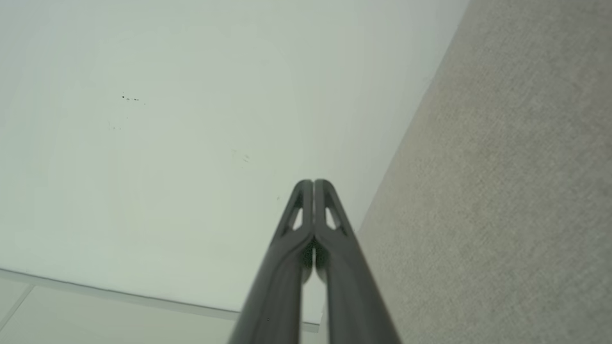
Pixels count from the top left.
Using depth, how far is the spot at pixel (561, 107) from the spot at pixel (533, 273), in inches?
3.9
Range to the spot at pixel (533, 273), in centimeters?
17.8
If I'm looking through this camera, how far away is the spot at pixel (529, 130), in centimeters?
20.2
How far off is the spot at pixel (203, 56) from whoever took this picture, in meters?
0.583
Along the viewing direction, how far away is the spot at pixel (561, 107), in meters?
0.181
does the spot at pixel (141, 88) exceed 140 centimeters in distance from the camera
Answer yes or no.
no
